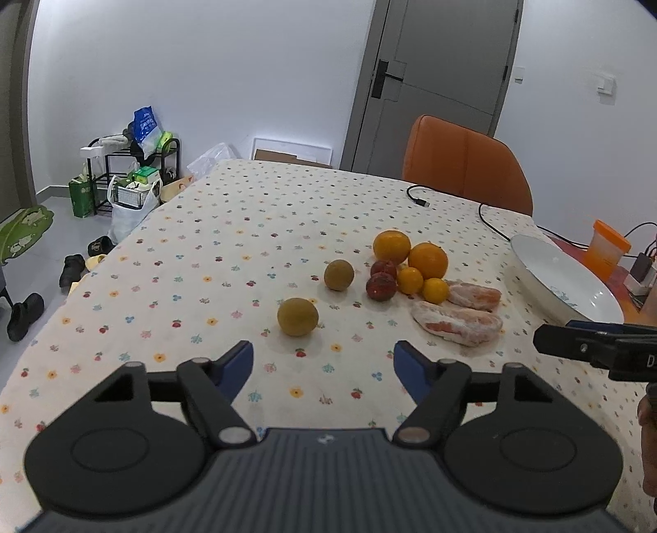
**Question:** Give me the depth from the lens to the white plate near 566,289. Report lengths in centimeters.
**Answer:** 35.2

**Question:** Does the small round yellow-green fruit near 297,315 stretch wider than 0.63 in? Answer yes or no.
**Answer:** Yes.

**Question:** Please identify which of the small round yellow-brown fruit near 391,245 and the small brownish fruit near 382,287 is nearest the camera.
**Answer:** small brownish fruit

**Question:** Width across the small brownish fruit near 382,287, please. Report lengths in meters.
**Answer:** 0.027

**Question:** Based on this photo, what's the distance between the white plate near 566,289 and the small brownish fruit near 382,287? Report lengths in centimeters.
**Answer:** 32.8

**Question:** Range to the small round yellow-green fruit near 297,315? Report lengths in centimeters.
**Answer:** 20.2

